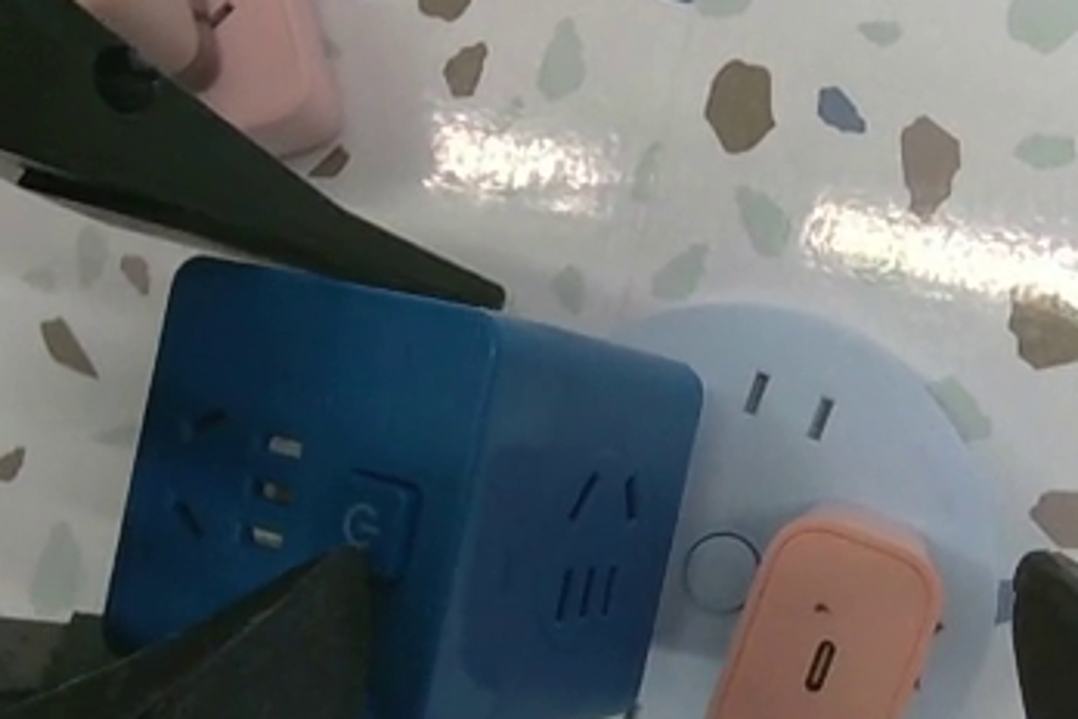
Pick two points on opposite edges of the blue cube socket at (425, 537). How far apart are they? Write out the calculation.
Real size: about 9.0 cm
Endpoints: (134, 473), (661, 589)
Apparent size = sqrt((661 - 134)^2 + (589 - 473)^2) = 540 px
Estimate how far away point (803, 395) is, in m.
0.249
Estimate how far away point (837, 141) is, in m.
0.250
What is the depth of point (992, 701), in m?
0.247
